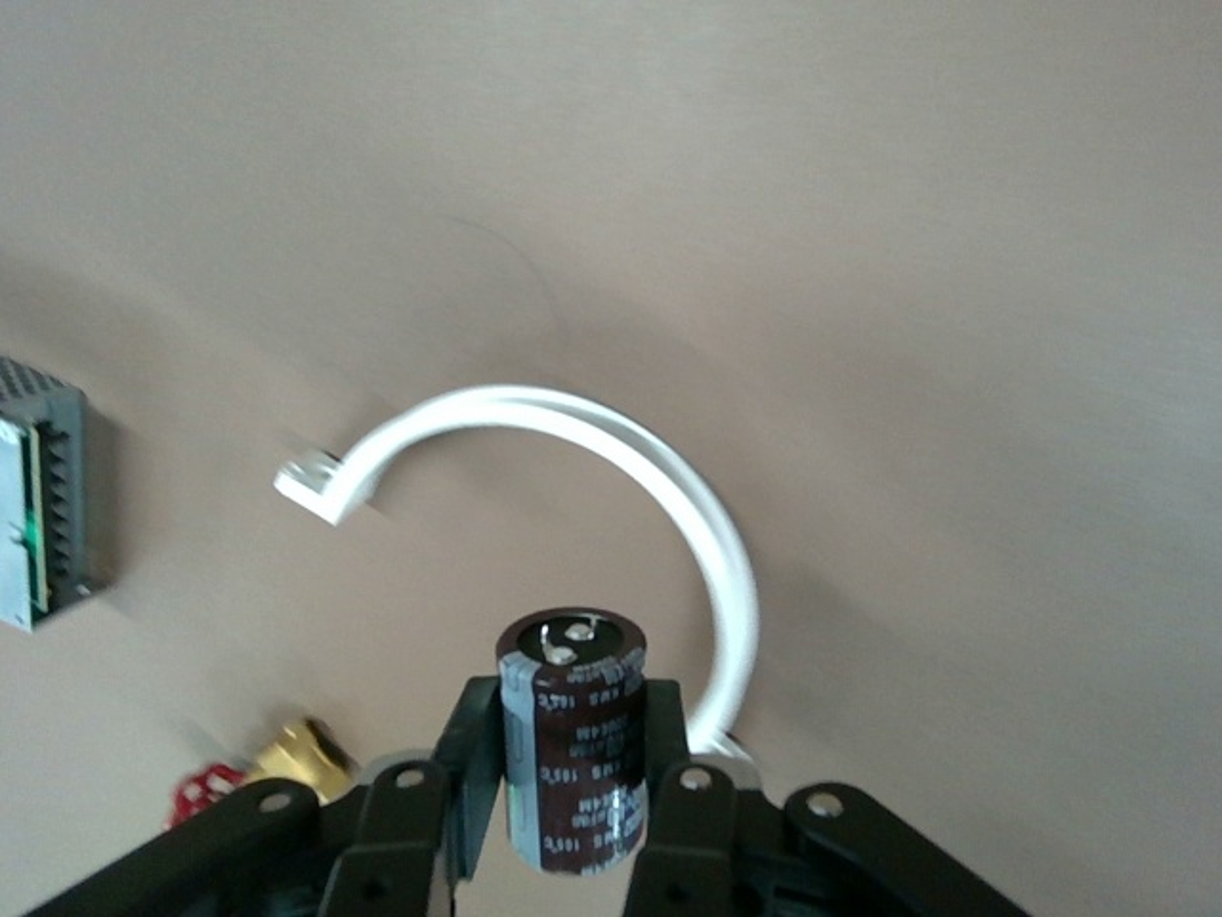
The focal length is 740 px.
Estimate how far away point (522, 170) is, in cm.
22.9
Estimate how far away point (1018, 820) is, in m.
0.259
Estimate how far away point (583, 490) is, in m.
0.260
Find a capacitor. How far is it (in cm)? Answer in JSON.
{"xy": [573, 736], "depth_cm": 13.9}
